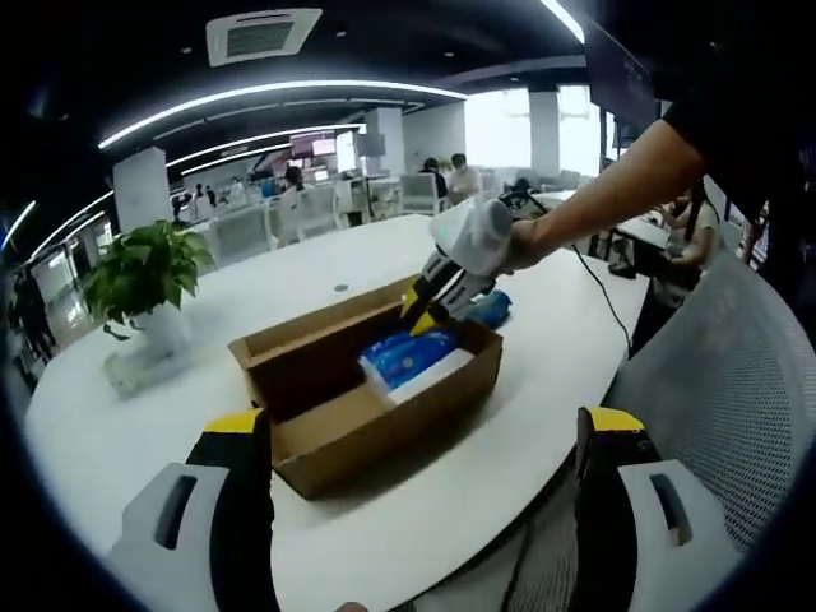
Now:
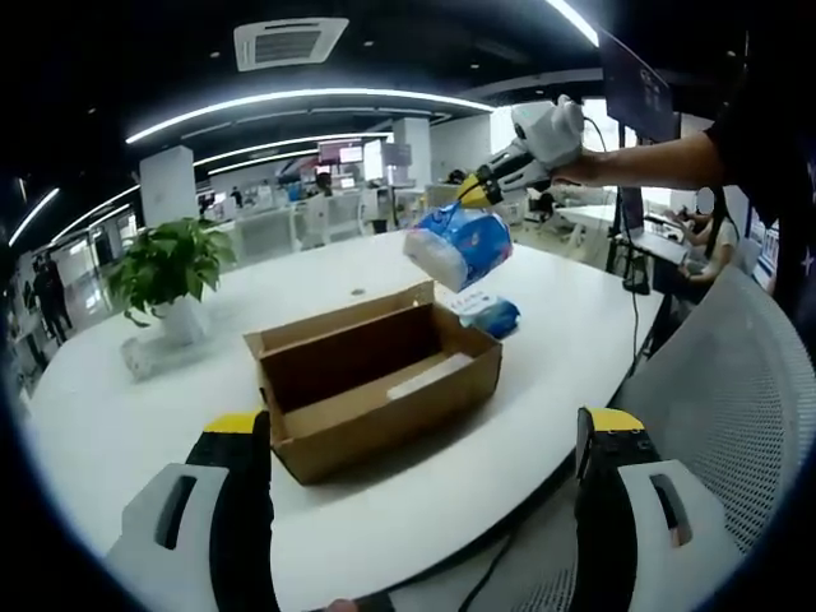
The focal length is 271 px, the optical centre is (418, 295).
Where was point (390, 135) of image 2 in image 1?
[363, 126]
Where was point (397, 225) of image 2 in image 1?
[372, 216]
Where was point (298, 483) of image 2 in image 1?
[302, 498]
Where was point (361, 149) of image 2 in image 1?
[333, 141]
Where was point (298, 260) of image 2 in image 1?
[276, 258]
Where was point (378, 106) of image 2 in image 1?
[349, 97]
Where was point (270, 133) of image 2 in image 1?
[242, 129]
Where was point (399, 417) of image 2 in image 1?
[403, 422]
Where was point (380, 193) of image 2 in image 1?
[354, 184]
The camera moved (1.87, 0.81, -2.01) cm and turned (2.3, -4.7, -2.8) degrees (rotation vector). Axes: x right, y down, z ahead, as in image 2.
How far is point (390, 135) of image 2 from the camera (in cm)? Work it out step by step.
In image 1: (363, 126)
Lens distortion: too large to triangulate
Depth by eye ≈ 631.1 cm
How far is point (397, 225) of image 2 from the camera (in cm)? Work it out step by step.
In image 1: (372, 216)
Lens distortion: small
With the camera's turn undone = (372, 216) rotated by (-2.3, 4.7, 2.8) degrees = (399, 227)
Disparity in x = 399 - 397 = 2 px, too small to triangulate
Depth by eye ≈ 443.4 cm
